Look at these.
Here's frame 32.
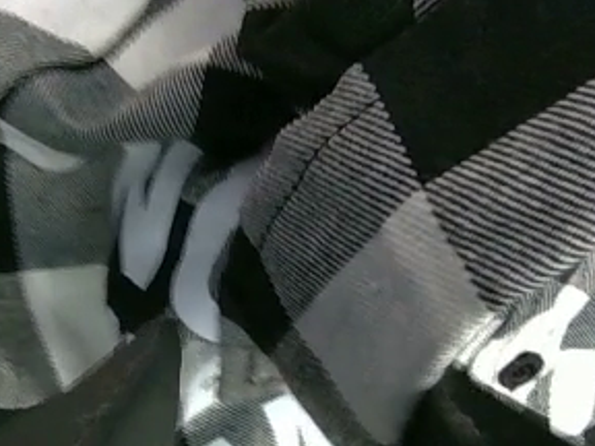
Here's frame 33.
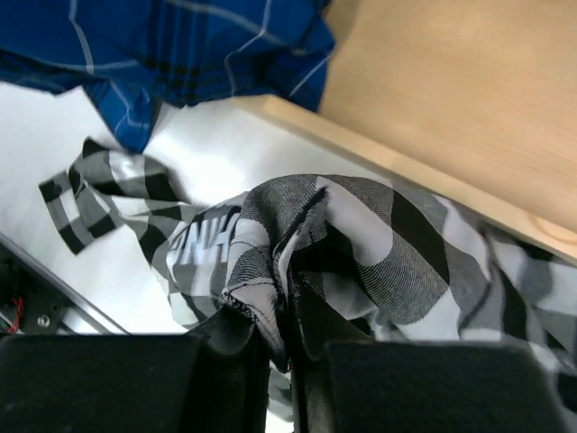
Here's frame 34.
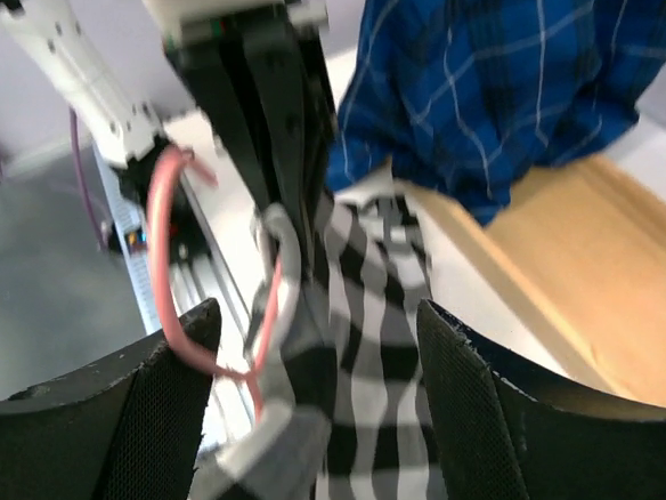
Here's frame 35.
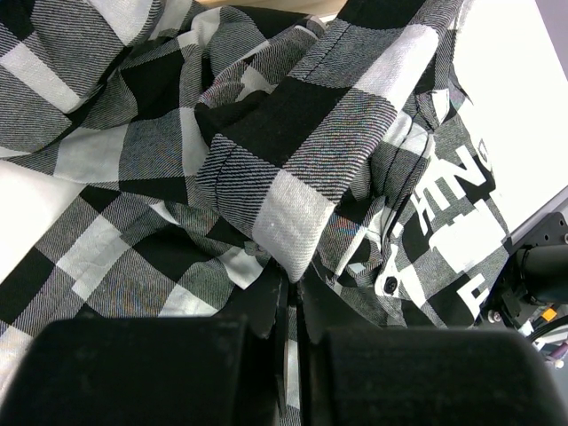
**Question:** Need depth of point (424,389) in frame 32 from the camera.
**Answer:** 117 millimetres.

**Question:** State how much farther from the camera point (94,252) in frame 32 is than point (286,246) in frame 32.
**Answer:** 72 millimetres.

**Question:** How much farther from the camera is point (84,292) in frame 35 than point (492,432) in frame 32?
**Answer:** 109 millimetres.

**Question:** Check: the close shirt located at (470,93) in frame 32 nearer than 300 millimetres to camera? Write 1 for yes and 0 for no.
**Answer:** 1

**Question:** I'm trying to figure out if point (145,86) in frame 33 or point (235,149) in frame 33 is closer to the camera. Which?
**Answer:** Point (145,86) in frame 33.

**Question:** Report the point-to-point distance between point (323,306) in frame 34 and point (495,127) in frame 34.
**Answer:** 410 millimetres.

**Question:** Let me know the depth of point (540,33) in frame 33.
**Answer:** 304 millimetres.

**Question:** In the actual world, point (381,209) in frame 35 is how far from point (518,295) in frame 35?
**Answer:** 272 millimetres.

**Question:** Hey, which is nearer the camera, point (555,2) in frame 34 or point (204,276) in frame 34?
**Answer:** Point (555,2) in frame 34.

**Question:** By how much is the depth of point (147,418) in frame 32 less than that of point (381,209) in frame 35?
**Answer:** 83 millimetres.

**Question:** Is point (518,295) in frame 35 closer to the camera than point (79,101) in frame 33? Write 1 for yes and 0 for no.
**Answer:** 1

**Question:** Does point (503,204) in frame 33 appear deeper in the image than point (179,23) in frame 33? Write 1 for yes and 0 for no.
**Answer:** 1

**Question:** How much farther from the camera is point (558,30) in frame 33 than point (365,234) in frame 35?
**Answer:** 109 millimetres.

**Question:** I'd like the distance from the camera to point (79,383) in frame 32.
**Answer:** 111 millimetres.

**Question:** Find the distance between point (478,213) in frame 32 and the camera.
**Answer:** 119 millimetres.

